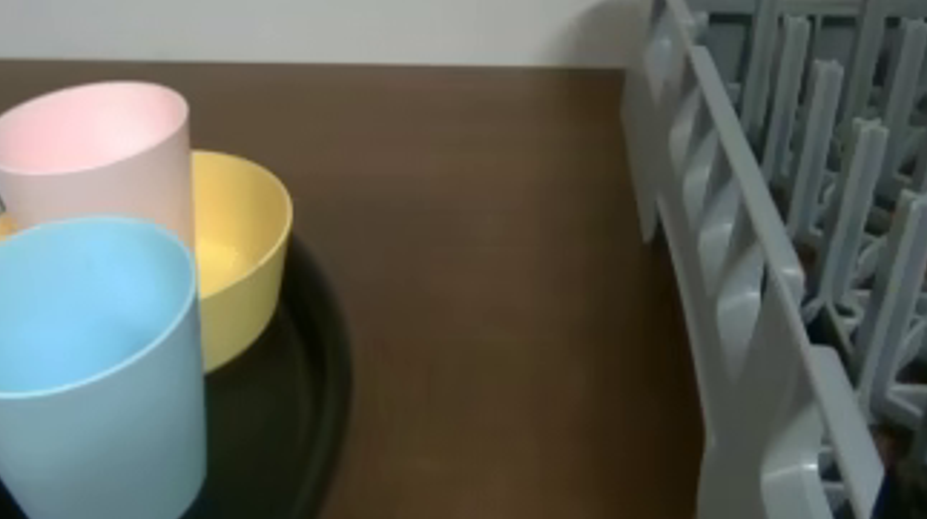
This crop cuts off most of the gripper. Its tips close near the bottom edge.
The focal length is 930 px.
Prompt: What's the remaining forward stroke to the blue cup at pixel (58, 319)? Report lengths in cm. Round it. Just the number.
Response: 18

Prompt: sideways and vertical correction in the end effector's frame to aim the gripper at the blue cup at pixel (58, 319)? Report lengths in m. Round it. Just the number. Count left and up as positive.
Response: (0.12, -0.10)

